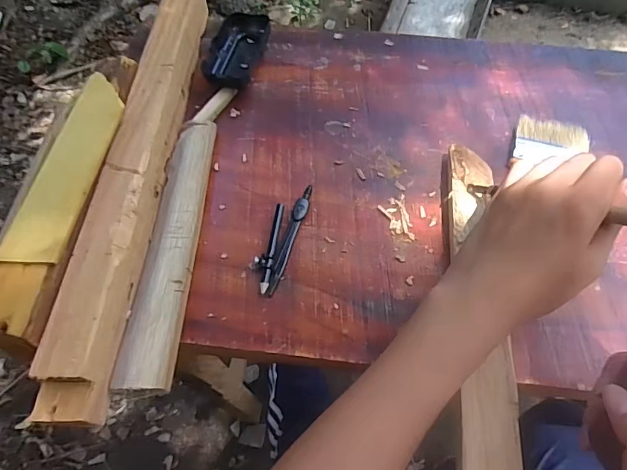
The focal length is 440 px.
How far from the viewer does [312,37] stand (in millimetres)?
539

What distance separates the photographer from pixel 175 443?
1158 mm

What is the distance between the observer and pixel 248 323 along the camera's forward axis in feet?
1.15

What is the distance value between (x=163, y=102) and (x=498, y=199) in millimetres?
314

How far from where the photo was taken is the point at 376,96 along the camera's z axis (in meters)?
0.47

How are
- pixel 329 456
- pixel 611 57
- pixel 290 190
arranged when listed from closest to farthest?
pixel 329 456 < pixel 290 190 < pixel 611 57

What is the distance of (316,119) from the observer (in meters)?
0.46

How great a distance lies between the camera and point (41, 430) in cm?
120.1

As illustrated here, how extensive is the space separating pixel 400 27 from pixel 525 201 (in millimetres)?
1925

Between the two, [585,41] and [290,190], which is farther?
[585,41]

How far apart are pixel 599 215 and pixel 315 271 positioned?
21.0 cm

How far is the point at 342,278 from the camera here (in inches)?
14.34

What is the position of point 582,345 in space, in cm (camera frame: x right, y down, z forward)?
(20.3, 8.4, 31.8)

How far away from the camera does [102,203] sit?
363 mm

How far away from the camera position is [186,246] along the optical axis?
0.37 metres

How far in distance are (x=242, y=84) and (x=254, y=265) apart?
0.751 feet

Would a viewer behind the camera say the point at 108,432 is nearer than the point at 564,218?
No

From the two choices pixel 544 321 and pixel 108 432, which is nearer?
pixel 544 321

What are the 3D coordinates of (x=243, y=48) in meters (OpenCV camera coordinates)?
(-0.081, -0.220, 0.530)

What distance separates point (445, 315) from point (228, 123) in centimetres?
30.9

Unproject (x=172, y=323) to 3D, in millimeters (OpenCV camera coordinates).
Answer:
(-104, 65, 337)

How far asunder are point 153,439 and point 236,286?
0.99m

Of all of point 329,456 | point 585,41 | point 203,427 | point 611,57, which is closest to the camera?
point 329,456
